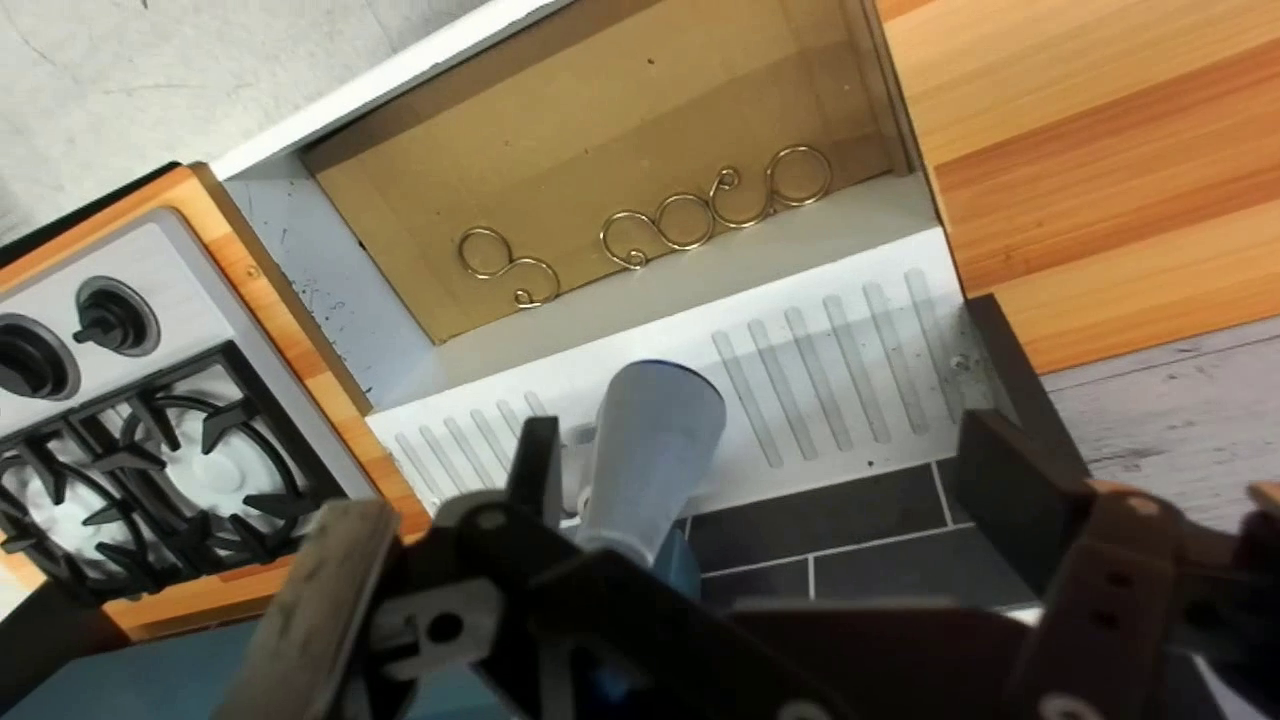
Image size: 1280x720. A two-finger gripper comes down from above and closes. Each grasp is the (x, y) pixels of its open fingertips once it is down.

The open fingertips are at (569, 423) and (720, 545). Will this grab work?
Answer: Yes

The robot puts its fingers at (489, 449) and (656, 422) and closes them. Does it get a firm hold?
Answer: No

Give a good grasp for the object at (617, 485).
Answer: [[585, 451], [701, 518]]

